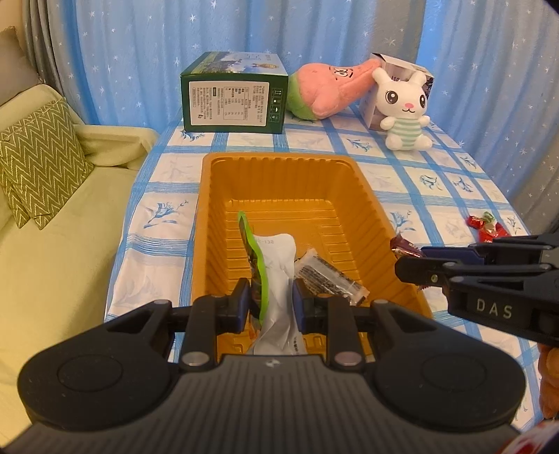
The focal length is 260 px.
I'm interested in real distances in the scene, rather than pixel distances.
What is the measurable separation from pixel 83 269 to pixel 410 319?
82.6cm

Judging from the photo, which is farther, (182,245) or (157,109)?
(157,109)

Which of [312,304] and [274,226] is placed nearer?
[312,304]

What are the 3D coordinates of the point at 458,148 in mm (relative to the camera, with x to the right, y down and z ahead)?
(547, -214, 603)

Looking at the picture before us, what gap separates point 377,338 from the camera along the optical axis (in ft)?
0.264

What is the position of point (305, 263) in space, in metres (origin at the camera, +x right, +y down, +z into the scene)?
(0.036, 0.046, 0.283)

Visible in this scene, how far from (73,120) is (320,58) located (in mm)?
1063

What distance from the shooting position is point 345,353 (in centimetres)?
6.2

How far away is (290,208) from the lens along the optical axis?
0.370 m

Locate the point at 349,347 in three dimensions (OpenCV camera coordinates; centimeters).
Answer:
(2.2, 3.6, 6.5)

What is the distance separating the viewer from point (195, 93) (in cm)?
43.5

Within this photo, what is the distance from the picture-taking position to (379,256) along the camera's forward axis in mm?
276

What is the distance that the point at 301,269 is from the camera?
11.05 inches

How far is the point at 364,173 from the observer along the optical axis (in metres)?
0.447

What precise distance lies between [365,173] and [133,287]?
41.1 centimetres

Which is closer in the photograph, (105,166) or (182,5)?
(182,5)

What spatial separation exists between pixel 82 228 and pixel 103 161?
0.356 metres

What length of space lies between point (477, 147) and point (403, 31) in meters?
0.512

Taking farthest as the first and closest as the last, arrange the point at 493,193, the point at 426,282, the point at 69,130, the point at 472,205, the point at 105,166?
the point at 105,166
the point at 69,130
the point at 493,193
the point at 472,205
the point at 426,282

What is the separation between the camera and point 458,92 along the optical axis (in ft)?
2.073

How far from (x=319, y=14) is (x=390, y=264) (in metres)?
0.752

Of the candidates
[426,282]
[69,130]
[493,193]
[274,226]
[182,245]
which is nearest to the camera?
[426,282]

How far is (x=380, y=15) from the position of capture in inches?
19.86
